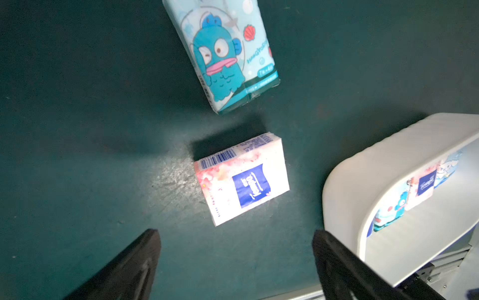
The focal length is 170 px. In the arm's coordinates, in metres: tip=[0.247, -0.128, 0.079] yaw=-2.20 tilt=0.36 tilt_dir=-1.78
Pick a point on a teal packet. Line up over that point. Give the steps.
Teal packet: pixel (220, 27)
Where the gripper would land: (220, 198)
Gap right in the image ≈ 0.003 m
Gap up in the image ≈ 0.108 m
Image right, in the arm's axes = (cos(yaw), sin(yaw)) = (cos(-2.20), sin(-2.20)) = (-0.589, -0.808)
Image up, in the arm's axes = (-sin(yaw), cos(yaw)) = (0.808, -0.589)
Move = gap right * image right + gap up * image up = 0.003 * (-0.589, -0.808) + 0.108 * (0.808, -0.589) = (0.085, -0.066) m
New position = tip + move = (0.247, -0.128) + (0.085, -0.066) = (0.332, -0.194) m
Distance to move = sqrt(0.085^2 + (-0.066)^2) = 0.108 m
Lined up before the move (within 0.02 m)? 0.108 >= 0.02, so no
